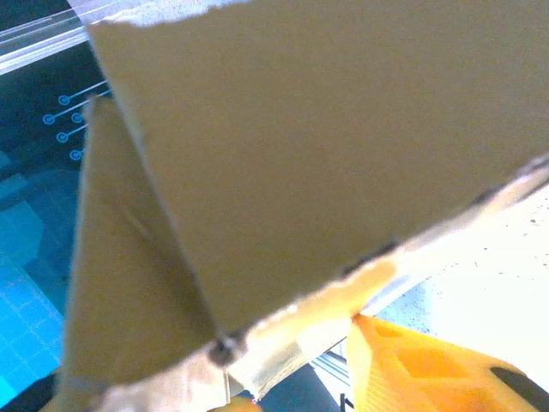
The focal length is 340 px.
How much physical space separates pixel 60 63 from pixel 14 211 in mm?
273

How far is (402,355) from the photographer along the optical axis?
0.229ft

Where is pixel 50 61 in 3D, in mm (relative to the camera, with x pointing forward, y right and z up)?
(587, -399, 262)

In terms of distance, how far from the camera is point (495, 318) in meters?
0.20

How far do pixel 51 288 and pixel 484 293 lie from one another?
617 mm

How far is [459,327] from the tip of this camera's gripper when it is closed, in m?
0.19

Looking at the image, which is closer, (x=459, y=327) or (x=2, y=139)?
(x=459, y=327)

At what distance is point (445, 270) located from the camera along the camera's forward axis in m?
0.21

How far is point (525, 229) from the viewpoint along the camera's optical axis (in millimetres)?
150

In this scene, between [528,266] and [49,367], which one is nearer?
[528,266]

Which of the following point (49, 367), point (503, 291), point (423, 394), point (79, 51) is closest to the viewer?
point (423, 394)

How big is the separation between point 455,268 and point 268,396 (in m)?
0.60

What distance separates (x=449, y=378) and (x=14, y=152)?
0.69 m

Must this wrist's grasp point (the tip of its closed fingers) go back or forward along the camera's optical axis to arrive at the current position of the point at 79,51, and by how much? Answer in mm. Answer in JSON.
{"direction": "forward", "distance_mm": 514}

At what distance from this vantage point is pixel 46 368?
0.54 m

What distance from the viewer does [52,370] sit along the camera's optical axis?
54.2cm

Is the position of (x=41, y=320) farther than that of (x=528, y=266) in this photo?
Yes

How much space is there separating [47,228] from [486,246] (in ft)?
2.06

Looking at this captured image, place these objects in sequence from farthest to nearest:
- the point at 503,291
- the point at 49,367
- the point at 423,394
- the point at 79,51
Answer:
the point at 79,51 → the point at 49,367 → the point at 503,291 → the point at 423,394

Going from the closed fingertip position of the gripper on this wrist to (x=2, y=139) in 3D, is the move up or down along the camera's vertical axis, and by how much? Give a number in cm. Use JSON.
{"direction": "up", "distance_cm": 15.0}

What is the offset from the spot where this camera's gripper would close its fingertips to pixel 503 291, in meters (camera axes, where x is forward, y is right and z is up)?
(0.088, 0.123, -0.010)

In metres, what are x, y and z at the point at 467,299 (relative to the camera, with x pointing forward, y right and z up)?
(0.207, 0.119, -0.056)

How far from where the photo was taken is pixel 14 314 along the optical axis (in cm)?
53.2

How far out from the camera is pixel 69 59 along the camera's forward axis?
0.60 m

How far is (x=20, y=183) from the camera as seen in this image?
553mm

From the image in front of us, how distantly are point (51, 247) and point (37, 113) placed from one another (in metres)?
0.23

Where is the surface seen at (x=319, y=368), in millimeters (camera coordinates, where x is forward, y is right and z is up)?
(668, 87, -318)
